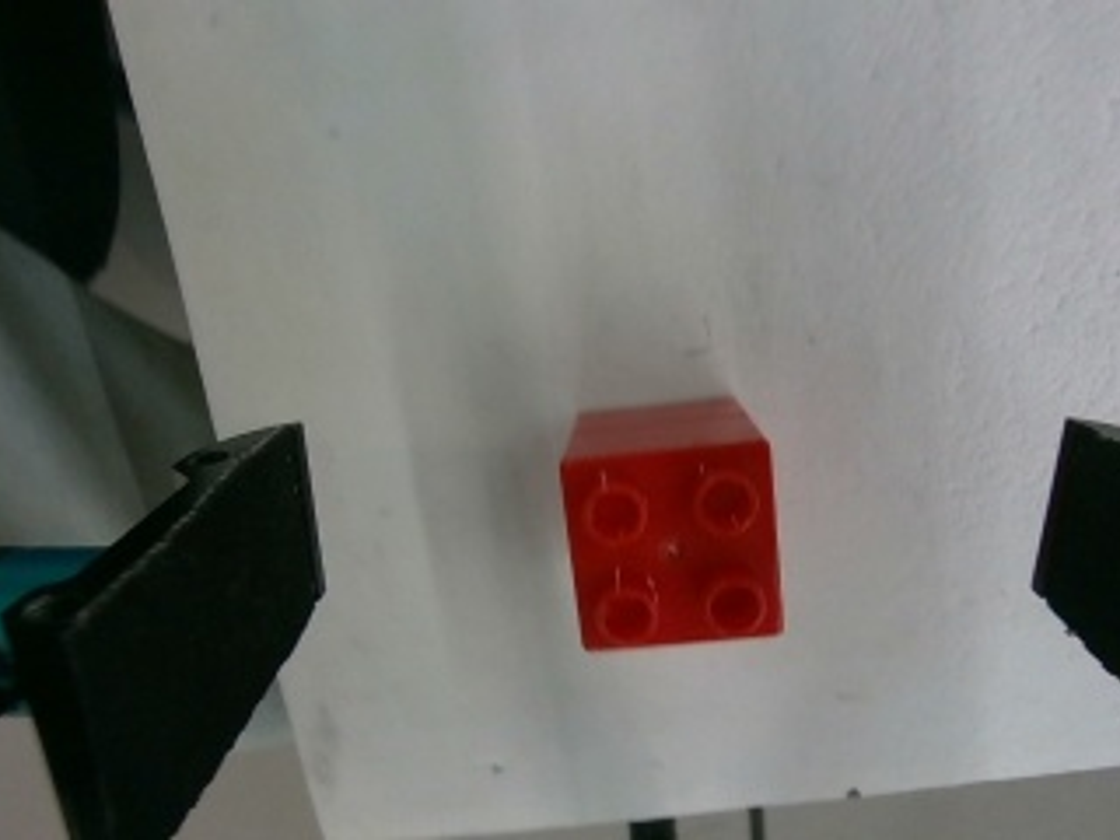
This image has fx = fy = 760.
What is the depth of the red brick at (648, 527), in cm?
11.2
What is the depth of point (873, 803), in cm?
16.6
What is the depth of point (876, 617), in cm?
15.5
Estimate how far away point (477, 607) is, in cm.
15.5
